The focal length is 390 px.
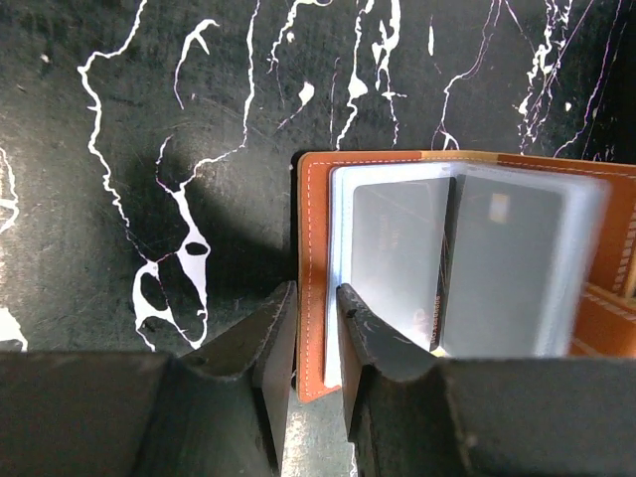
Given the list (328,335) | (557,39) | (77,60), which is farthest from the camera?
(557,39)

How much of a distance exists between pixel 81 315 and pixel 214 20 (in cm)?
9.9

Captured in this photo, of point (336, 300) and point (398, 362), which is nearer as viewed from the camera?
point (398, 362)

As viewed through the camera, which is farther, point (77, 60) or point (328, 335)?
point (328, 335)

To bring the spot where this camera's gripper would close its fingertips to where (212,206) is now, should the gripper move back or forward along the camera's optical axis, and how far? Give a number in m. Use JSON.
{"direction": "back", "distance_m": 0.020}

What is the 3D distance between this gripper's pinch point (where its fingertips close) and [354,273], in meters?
0.018

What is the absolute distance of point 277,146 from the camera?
0.135 metres

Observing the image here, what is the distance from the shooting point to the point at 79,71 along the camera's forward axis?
0.339 ft

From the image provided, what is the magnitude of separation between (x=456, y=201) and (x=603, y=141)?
132 millimetres

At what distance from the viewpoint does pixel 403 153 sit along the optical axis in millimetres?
159

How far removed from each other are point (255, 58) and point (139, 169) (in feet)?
0.167

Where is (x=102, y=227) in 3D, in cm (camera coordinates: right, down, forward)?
(-6.5, -0.5, 11.6)

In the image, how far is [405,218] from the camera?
0.528 ft

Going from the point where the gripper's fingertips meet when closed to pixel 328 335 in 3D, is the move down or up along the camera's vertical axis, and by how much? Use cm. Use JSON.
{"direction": "down", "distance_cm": 1.9}

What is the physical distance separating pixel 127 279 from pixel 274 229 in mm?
52

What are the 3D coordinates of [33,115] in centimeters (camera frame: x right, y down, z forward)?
(-7.6, -3.3, 10.1)

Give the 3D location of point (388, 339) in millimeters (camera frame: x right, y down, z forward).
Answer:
(16, 22, 90)

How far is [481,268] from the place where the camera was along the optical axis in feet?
0.528

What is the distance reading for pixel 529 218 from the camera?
5.44 inches

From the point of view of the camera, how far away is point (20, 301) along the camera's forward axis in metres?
0.111

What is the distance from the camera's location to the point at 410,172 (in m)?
0.157

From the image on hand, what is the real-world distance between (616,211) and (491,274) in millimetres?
48

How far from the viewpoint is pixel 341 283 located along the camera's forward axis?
0.153 meters

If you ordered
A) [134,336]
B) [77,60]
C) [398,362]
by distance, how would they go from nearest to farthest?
[398,362], [77,60], [134,336]

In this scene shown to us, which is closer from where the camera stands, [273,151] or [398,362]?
[398,362]

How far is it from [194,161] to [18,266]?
5.8 cm

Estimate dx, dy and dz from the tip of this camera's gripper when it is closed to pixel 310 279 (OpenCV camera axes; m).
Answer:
(-0.001, -0.005, -0.001)
